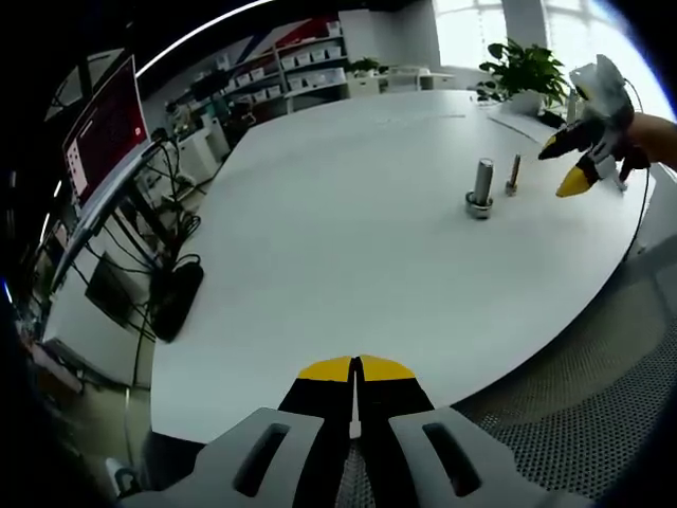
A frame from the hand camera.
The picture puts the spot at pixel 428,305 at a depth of 17.6 cm.
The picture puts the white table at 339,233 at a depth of 25.3 cm.
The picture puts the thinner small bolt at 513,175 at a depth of 22.8 cm.
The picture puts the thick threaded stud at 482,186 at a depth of 20.5 cm.
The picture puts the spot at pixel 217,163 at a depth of 299.7 cm.
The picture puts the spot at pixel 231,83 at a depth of 326.7 cm.
